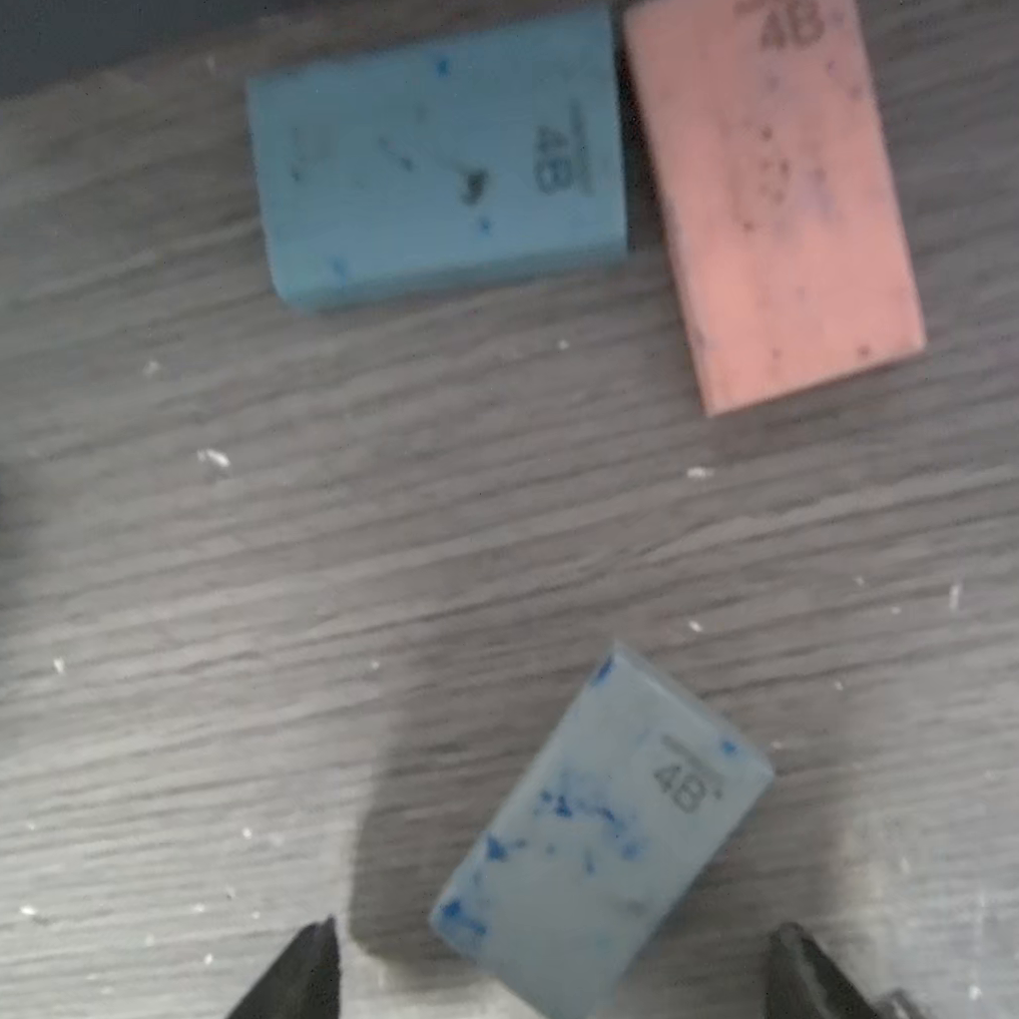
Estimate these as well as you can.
Q1. Taking the pink eraser at x=773, y=182 as the reference point, is the mid-blue eraser at x=441, y=162 to the right or to the left in the picture?
A1. Left.

Q2. Would a person carrying the pale smudged eraser at x=596, y=840 over to the mid-blue eraser at x=441, y=162 have to move it toward the right or the left side of the photo?
A2. Left.

Q3. Which way, up or down in the image, would the pale smudged eraser at x=596, y=840 have to slide to end up at the pink eraser at x=773, y=182?
A3. Up.

